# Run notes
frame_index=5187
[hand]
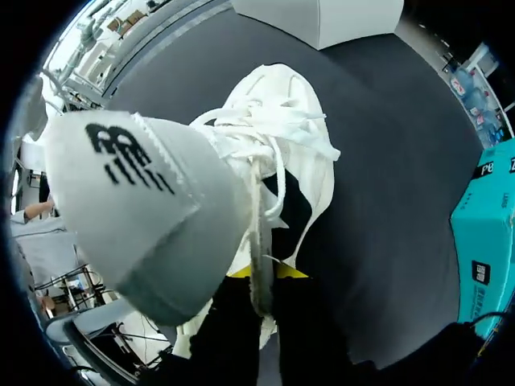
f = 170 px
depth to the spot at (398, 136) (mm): 196
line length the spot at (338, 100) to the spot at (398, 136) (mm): 111
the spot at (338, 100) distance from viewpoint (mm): 217
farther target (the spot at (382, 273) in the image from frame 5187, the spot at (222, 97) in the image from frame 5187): spot at (222, 97) in the image from frame 5187
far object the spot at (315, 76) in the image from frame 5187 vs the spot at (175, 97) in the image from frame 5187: spot at (175, 97) in the image from frame 5187
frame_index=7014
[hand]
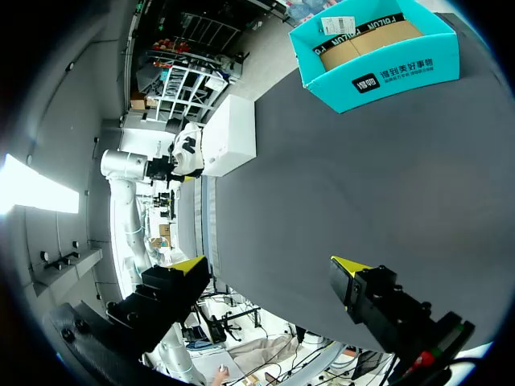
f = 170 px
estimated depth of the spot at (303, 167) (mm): 510
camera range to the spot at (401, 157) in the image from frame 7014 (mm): 283
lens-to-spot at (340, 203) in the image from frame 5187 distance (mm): 212
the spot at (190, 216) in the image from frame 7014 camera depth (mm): 1645
